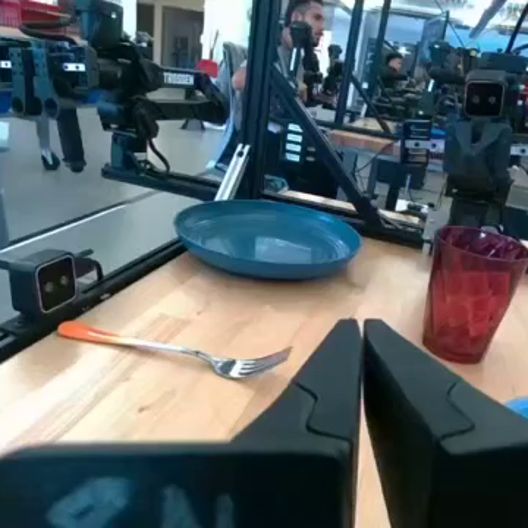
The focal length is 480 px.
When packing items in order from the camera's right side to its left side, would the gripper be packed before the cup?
no

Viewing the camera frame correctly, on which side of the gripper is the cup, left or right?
right

